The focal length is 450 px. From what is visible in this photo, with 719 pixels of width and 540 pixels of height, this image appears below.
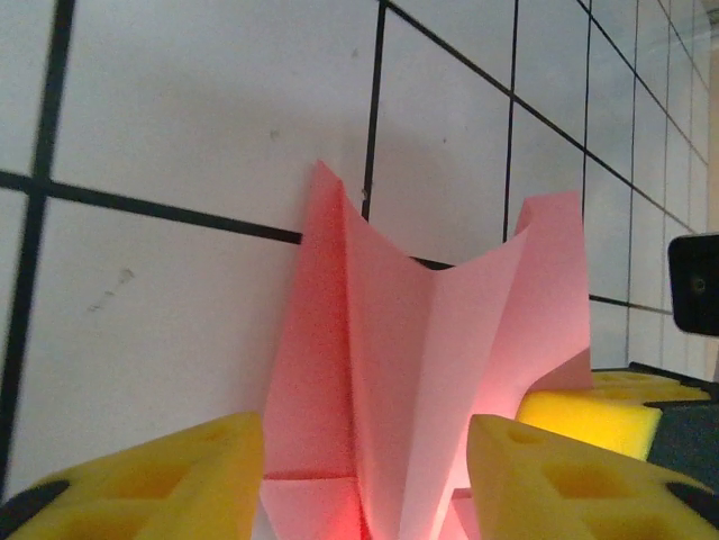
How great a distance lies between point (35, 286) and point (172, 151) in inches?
1.84

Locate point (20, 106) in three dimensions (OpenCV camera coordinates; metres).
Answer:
(-0.074, -0.037, 0.097)

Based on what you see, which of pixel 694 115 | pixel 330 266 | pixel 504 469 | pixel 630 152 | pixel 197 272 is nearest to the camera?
pixel 504 469

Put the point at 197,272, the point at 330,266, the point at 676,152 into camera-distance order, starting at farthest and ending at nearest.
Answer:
the point at 676,152, the point at 330,266, the point at 197,272

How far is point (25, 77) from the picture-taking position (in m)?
0.098

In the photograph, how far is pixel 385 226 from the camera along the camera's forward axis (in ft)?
0.569

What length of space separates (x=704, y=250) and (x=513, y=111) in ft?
0.374

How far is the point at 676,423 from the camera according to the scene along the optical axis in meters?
0.130

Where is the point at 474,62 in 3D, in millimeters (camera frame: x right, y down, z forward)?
(57, -102, 215)

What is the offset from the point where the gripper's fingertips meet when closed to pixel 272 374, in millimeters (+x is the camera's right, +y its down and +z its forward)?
(-28, -2, 45)

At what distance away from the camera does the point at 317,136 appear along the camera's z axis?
15.2 centimetres

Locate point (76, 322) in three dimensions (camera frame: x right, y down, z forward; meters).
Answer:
(-0.066, 0.012, 0.104)

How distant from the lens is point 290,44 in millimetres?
144

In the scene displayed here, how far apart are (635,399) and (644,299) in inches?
11.95

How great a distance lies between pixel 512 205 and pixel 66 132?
20.3 centimetres

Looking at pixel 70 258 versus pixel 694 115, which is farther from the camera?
pixel 694 115

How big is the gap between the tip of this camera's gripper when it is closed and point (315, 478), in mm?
62

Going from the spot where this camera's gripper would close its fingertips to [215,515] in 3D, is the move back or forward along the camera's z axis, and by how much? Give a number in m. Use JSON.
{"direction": "back", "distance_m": 0.028}

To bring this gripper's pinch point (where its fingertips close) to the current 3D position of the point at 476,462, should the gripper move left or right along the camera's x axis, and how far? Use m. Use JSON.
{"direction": "right", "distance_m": 0.022}

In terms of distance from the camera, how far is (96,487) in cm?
6.3

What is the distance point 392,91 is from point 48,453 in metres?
0.161

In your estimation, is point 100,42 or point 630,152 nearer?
point 100,42

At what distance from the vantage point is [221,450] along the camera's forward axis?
73mm

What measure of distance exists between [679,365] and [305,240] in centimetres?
50.0

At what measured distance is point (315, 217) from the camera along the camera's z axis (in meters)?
0.149

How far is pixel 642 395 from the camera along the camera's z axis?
0.145 metres

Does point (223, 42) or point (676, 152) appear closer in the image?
point (223, 42)
